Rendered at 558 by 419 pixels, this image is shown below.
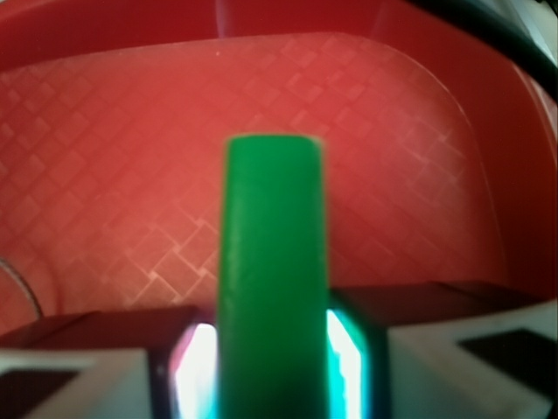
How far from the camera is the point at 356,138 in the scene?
7.5 centimetres

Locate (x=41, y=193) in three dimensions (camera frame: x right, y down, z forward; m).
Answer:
(-0.062, -0.004, 0.069)

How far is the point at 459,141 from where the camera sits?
0.07 meters

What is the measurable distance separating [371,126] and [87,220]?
0.251 ft

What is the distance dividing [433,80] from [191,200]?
0.07 m

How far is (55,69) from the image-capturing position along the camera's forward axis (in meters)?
0.07

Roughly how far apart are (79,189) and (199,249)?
0.04 meters

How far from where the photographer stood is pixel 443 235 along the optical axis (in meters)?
0.07

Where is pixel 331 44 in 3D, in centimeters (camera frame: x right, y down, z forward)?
(1.4, -4.5, 7.8)

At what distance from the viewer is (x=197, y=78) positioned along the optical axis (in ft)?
0.25

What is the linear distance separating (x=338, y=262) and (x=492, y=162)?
46mm

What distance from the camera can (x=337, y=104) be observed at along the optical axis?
0.250 ft

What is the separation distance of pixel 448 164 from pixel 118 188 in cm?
8.5

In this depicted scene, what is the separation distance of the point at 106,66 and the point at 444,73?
0.301 ft

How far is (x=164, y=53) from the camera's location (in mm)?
76

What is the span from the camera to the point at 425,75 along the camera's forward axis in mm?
78

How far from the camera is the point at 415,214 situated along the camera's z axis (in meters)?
0.07

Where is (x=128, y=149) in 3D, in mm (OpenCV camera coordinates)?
(-39, -16, 72)
